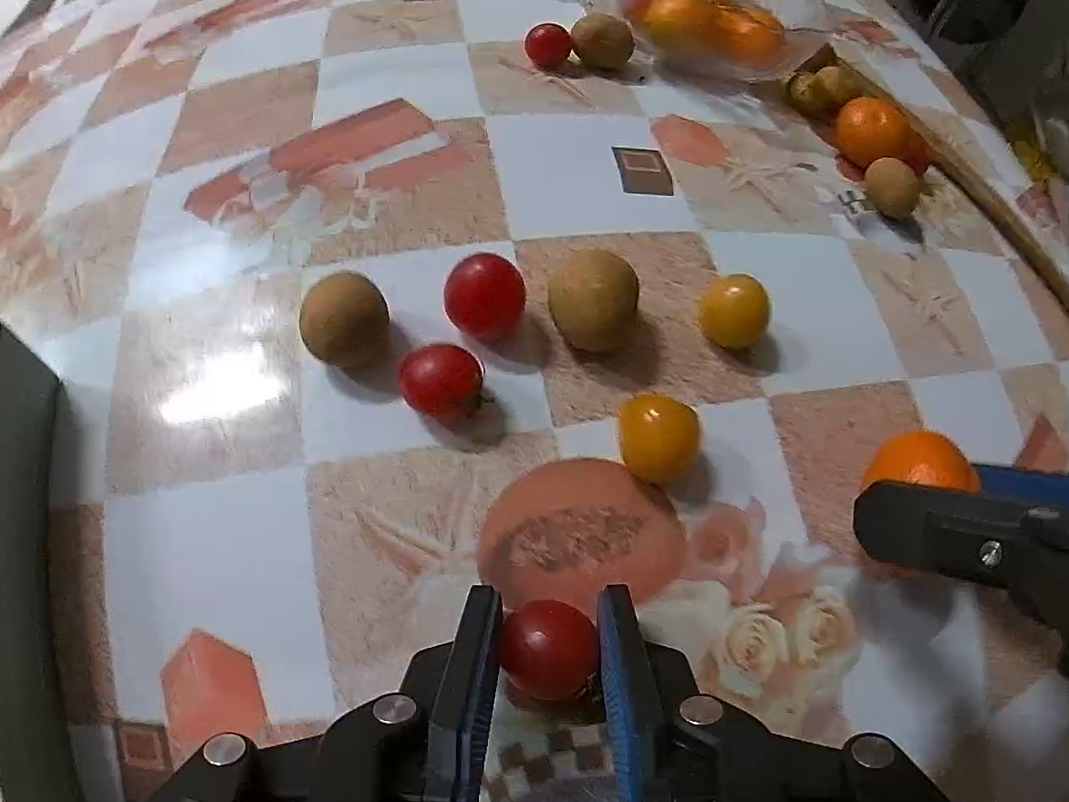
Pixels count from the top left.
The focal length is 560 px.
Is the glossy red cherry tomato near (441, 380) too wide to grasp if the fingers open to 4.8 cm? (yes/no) No.
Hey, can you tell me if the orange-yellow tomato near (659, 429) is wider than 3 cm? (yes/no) No.
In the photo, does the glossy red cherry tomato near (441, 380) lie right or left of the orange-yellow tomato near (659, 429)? Left.
